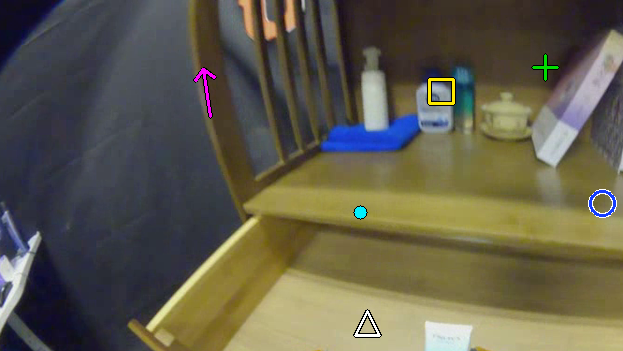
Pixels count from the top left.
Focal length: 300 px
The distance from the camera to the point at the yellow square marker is 45.1 centimeters.
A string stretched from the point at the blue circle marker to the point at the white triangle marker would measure 29.2 centimeters.
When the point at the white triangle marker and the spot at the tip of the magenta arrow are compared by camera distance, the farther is the spot at the tip of the magenta arrow.
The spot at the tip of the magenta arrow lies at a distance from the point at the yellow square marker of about 36.2 centimeters.
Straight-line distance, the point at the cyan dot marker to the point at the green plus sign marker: 41.7 centimeters.
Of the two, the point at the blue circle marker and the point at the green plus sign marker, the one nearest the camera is the point at the blue circle marker.
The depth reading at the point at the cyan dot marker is 28.6 centimeters.
